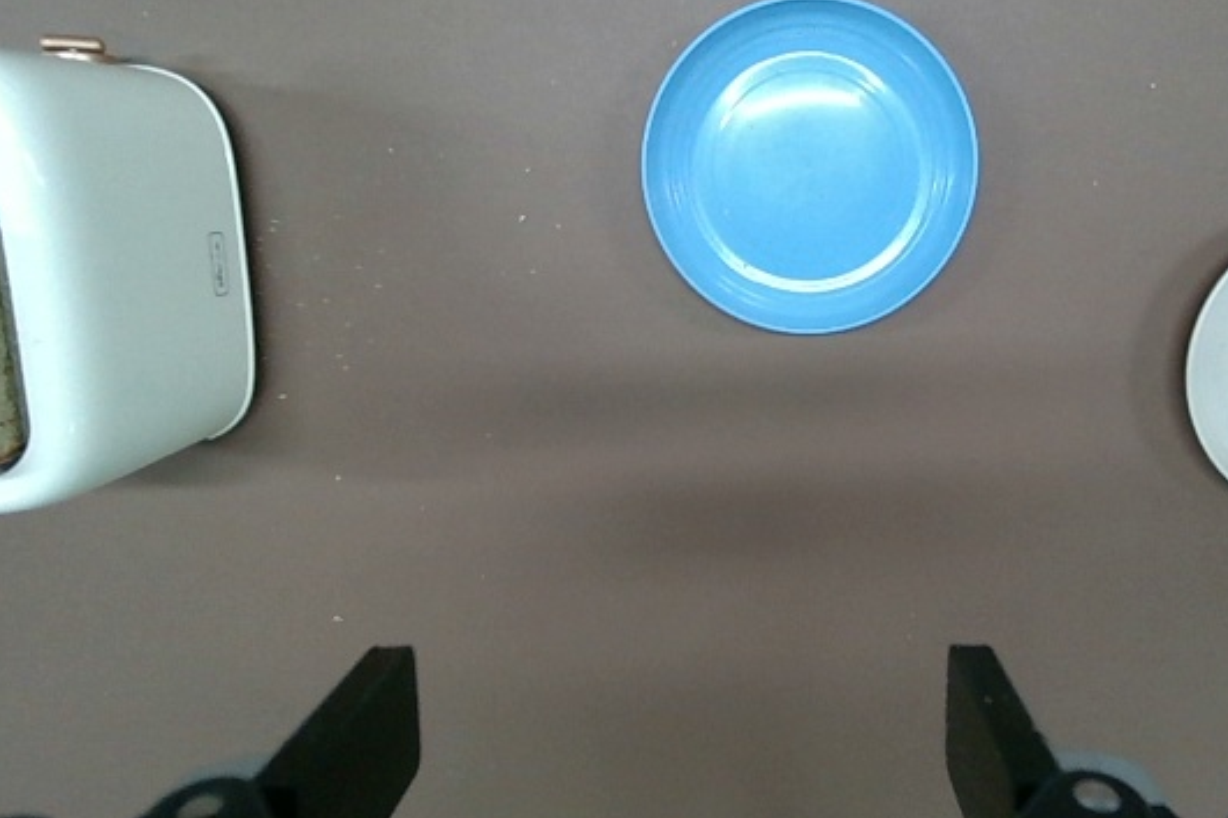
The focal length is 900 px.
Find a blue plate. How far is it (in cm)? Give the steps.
Pixel: (809, 151)
Edges: (734, 315), (885, 13)
Size in the image = √((885 - 734)² + (315 - 13)²) = 338 px
Actual size ≈ 19.8 cm
Depth = focal length · actual size / size in the image = 900 · 19.8 / 338 = 52.7 cm
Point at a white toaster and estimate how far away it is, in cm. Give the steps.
Pixel: (123, 337)
Edges: (123, 63), (123, 473)
Size in the image = 473 - 63 = 410 px
Actual size ≈ 22.1 cm
Depth = focal length · actual size / size in the image = 900 · 22.1 / 410 = 48.5 cm
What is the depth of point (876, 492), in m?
0.586
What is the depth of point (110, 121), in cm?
44.4
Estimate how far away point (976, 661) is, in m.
0.144
